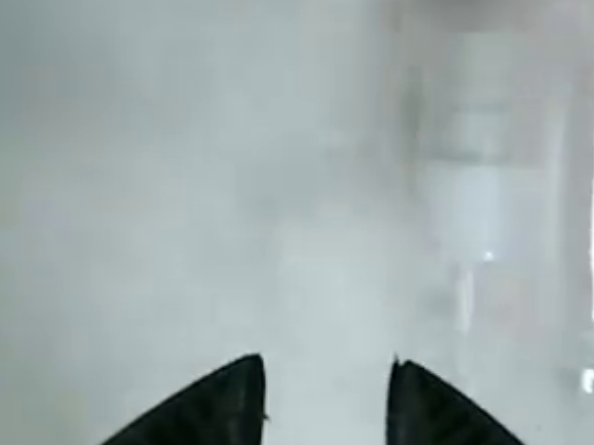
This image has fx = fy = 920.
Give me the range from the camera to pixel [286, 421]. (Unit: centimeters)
19.6 centimeters from the camera.
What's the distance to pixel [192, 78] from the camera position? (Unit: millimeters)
It's 175 millimeters away.
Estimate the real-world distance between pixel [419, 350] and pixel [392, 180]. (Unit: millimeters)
About 37 millimeters.
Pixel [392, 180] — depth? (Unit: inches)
About 7.1 inches.
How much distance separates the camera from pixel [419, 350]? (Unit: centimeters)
It's 19.0 centimeters away.
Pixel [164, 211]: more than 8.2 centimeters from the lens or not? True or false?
True.
